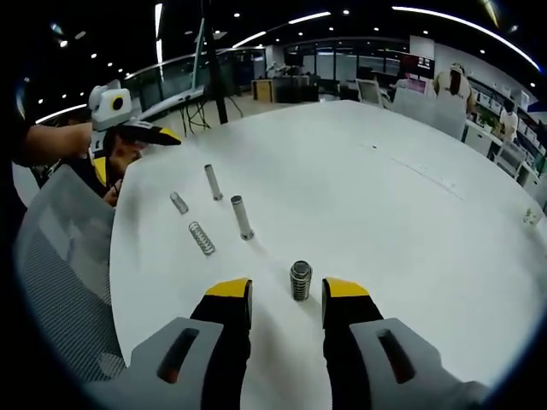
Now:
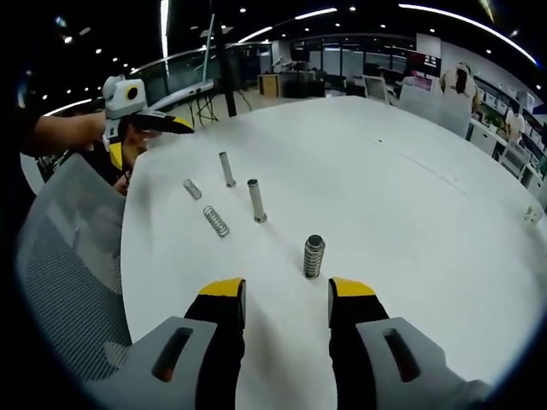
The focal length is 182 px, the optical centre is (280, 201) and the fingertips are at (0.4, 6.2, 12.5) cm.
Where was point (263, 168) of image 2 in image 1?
[251, 180]
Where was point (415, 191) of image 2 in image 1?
[411, 200]
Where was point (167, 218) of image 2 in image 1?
[153, 233]
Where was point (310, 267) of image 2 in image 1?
[298, 292]
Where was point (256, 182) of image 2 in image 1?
[240, 199]
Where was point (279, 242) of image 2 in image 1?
[267, 260]
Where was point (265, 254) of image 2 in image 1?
[251, 275]
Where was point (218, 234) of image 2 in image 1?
[204, 252]
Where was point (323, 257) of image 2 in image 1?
[311, 282]
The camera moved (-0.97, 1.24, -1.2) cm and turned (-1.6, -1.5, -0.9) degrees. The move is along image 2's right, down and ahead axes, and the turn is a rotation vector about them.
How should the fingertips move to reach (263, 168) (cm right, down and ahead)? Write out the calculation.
In image 1: (251, 180)
Lens distortion: small
Without the rotation = (251, 180) rotated by (1.6, 1.5, 0.9) degrees = (256, 175)
Disparity in x = 256 - 263 = -7 px, too small to triangulate
Estimated depth: about 32.0 cm
Right of the camera = (x - centre x) * depth / focal length = (263 - 280) * 32.0 / 182 = -3.0 cm
Down from the camera = (y - centre y) * depth / focal length = (168 - 201) * 32.0 / 182 = -5.8 cm
From the fingertips = (right, down, depth) - fingertips = (-3.0, -5.8, 32.0) - (0.4, 6.2, 12.5) = (-3.4, -12.0, 19.5) cm
Would the fingertips close on that exact spot? no
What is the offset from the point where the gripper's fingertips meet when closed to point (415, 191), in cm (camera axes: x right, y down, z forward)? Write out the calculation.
In image 1: (411, 200)
Lens distortion: too large to triangulate
Estimated depth: about 24.6 cm
Right of the camera: about 22.9 cm
Down from the camera: about -1.6 cm
From the fingertips = (right, down, depth) - fingertips = (22.9, -1.6, 24.6) - (0.4, 6.2, 12.5) = (22.5, -7.8, 12.1) cm
Would the fingertips close on that exact spot? no
